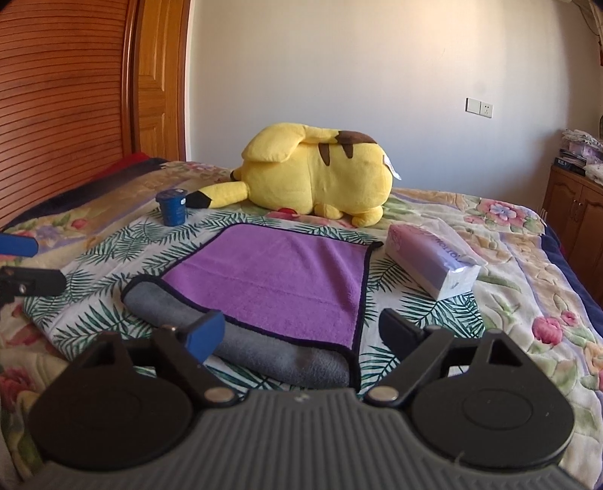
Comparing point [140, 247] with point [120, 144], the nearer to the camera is point [140, 247].
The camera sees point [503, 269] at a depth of 47.4 centimetres.
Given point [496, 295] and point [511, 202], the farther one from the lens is point [511, 202].
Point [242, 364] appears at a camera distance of 25.0 centimetres.
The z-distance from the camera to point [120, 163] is 78.1 centimetres.
